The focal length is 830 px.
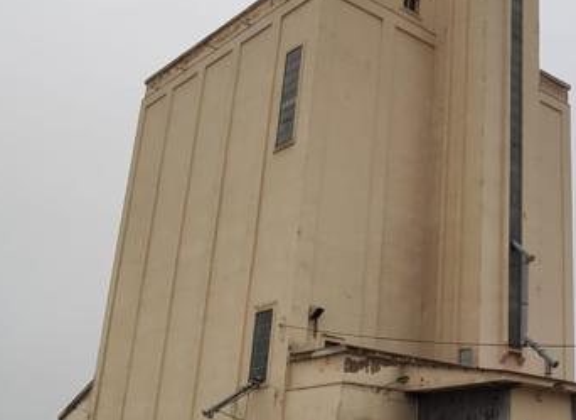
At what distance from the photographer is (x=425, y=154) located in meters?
32.9

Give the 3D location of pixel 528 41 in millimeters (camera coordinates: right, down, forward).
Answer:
(9852, -6945, 33318)

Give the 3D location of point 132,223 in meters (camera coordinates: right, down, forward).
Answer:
(-7.41, 0.64, 40.85)

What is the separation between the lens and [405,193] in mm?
31728

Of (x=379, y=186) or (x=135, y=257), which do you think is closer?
(x=379, y=186)

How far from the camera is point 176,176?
3848 centimetres

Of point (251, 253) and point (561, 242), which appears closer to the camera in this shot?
point (251, 253)

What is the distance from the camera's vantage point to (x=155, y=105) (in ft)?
141

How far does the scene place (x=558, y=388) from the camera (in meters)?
22.4

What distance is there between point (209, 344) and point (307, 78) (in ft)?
34.5

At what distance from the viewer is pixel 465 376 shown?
2327 centimetres

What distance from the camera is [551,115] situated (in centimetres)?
3899

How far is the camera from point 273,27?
3375 cm

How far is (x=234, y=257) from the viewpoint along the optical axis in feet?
104

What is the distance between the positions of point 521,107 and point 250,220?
11.5 meters

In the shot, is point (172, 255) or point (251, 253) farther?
point (172, 255)

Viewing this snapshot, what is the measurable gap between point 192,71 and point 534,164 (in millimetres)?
16819

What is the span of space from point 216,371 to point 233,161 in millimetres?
8642

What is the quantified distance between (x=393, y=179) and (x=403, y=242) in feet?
7.96

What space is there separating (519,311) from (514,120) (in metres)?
7.49

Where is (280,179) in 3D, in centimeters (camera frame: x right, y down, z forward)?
(-26, -110, 3021)
